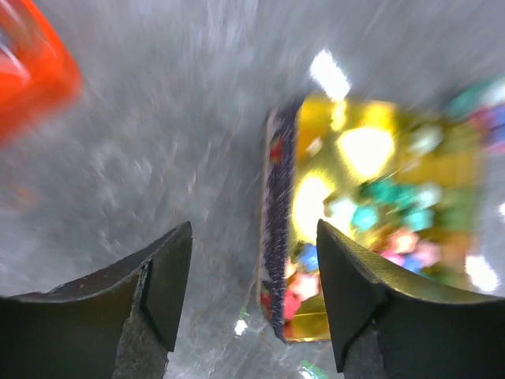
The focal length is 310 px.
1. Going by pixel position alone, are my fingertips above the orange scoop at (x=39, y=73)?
No.
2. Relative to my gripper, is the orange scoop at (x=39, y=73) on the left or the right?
Left, no doubt.
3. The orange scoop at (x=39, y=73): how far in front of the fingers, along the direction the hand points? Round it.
Estimated 10 cm.
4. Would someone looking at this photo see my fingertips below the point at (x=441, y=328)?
No.
